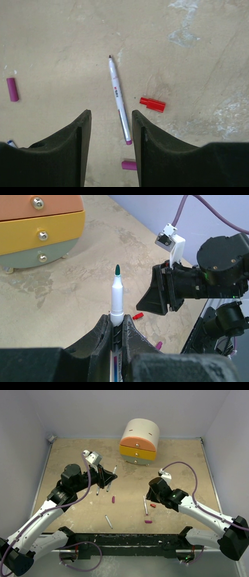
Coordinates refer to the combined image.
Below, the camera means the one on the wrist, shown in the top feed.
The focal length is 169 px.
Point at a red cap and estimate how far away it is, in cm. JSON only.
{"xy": [152, 105], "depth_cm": 22.3}
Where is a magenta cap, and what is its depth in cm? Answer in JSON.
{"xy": [12, 89], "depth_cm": 28.9}
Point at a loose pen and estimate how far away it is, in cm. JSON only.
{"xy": [119, 102], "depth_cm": 24.1}
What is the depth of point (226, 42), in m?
0.195
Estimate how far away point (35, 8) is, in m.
0.252
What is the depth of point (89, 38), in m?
0.240
